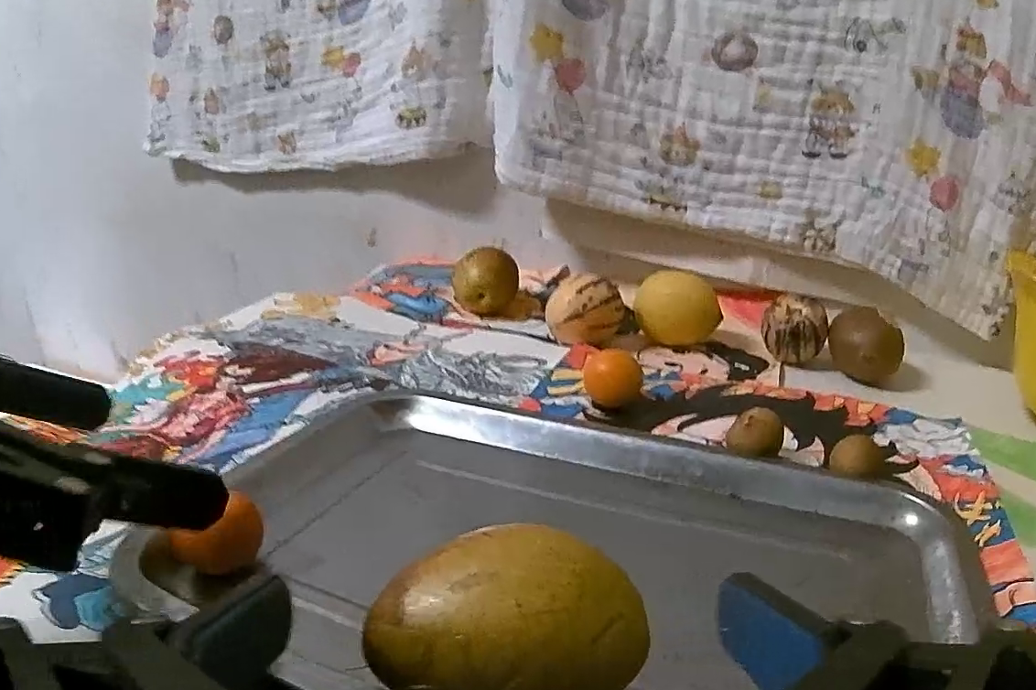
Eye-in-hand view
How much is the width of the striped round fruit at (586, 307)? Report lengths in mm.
54 millimetres.
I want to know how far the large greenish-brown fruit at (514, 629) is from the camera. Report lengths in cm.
14.9 centimetres.
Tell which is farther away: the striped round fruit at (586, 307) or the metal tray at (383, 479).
The striped round fruit.
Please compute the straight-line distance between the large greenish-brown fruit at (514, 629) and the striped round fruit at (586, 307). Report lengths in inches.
12.9 inches.
